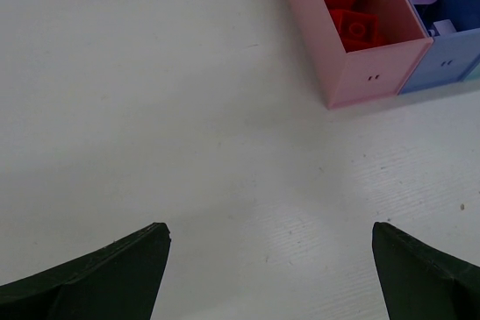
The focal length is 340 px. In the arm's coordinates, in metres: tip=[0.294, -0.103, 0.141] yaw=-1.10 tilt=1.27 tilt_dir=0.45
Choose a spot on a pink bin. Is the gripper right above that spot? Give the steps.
Pink bin: at (355, 77)
Spot straight below the gripper: (262, 275)
Gap right in the picture ≈ 0.076 m
Gap up in the picture ≈ 0.159 m
Picture right, in the arm's axes = (cos(yaw), sin(yaw)) = (cos(-1.10), sin(-1.10)) = (0.454, -0.891)
Picture up, in the arm's axes = (-sin(yaw), cos(yaw)) = (0.891, 0.454)
Move = gap right * picture right + gap up * picture up = 0.076 * (0.454, -0.891) + 0.159 * (0.891, 0.454) = (0.176, 0.004) m
New position = tip + move = (0.294, -0.103) + (0.176, 0.004) = (0.470, -0.099) m
Distance to move = sqrt(0.176^2 + 0.004^2) = 0.176 m
Lined up (within 0.02 m)? 0.176 >= 0.02, so no
